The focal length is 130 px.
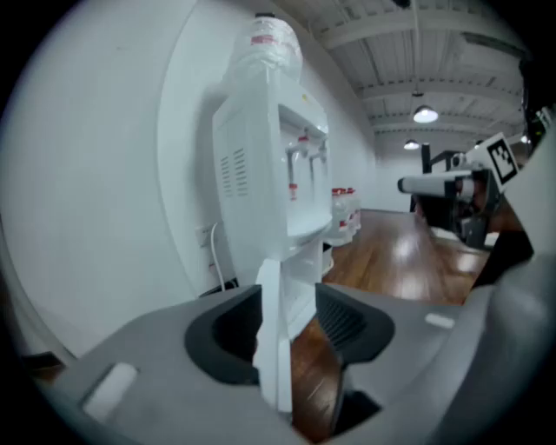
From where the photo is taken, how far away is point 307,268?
0.548 m

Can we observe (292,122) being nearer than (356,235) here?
Yes

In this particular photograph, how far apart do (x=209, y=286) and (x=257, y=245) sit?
1.498ft

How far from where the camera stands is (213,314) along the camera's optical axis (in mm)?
59

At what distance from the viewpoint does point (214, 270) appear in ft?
1.851

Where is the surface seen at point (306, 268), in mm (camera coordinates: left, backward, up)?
(-103, -549, -205)

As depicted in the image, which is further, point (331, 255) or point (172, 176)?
point (331, 255)

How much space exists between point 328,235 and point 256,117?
1069 millimetres

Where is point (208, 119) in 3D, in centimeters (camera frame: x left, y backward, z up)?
(33.3, -44.9, 45.5)

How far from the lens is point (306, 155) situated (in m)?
0.277

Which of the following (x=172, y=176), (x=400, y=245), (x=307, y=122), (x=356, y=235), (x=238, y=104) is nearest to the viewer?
(x=238, y=104)

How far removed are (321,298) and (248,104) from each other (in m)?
0.351

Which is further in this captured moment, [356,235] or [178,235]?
[356,235]

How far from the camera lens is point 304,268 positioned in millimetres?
552

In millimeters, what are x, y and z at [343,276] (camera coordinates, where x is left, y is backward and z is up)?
(-370, -719, -339)

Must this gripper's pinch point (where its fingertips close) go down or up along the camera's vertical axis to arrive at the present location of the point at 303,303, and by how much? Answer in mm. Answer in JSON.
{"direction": "down", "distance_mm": 325}

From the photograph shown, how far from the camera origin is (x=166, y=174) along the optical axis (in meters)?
0.383

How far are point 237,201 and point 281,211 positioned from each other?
0.141 meters

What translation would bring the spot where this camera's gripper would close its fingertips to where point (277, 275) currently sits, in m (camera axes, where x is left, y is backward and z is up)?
(0.019, -0.163, -0.065)

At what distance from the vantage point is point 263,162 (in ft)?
0.764

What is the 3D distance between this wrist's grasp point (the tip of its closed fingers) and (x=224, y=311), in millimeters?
63

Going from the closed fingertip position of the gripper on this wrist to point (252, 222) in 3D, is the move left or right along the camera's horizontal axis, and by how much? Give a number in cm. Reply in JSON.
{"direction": "left", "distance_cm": 8.1}

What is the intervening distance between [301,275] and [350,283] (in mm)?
325

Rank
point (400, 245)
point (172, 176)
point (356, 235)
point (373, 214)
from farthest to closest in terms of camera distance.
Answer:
point (373, 214) > point (356, 235) > point (400, 245) > point (172, 176)

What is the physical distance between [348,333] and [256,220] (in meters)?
0.264

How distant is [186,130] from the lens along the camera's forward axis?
39.9 cm

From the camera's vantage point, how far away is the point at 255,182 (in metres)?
0.263
